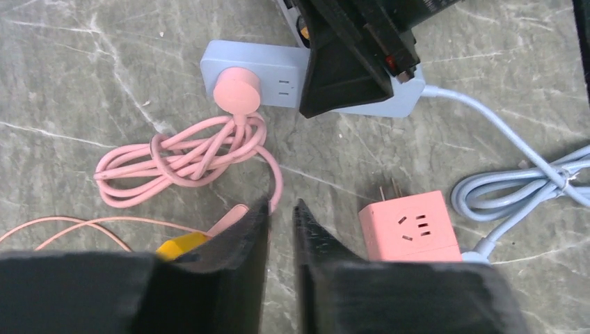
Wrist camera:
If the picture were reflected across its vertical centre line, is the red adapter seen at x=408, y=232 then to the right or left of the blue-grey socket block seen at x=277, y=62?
left
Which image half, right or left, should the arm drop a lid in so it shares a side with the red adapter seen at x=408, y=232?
right
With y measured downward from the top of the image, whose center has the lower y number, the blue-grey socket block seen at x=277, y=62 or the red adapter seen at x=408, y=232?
the blue-grey socket block
